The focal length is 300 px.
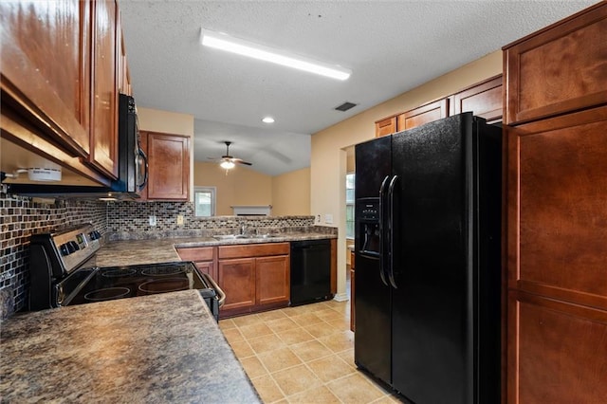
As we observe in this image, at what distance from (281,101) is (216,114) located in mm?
946

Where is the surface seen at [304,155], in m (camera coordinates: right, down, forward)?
(0.03, -1.08, 6.80)

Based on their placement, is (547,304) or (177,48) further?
(177,48)

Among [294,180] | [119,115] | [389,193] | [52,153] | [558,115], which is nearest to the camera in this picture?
[52,153]

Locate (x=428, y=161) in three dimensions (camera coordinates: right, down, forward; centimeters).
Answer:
(75, -24, 177)

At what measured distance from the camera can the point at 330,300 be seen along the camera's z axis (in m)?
4.07

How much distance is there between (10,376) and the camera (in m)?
0.68

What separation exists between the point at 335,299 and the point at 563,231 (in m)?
3.12

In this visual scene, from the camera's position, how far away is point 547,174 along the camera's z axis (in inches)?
53.8

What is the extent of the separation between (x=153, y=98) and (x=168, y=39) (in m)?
1.26

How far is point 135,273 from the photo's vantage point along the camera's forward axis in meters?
1.81

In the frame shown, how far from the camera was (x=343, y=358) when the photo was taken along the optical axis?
2.50 m

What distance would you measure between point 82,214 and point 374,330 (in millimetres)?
2307

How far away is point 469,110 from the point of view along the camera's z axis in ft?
6.69

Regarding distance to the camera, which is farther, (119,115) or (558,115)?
(558,115)

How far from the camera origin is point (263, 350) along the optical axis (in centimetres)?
266

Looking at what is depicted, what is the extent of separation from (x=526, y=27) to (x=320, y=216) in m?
3.13

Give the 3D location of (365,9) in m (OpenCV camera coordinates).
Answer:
(0.37, -1.15, 1.77)

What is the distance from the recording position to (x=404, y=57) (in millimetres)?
2340

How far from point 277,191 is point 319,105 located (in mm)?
5783

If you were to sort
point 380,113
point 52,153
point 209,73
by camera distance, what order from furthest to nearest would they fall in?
point 380,113
point 209,73
point 52,153

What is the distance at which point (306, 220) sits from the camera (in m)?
4.61

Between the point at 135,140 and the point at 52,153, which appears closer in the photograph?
the point at 52,153
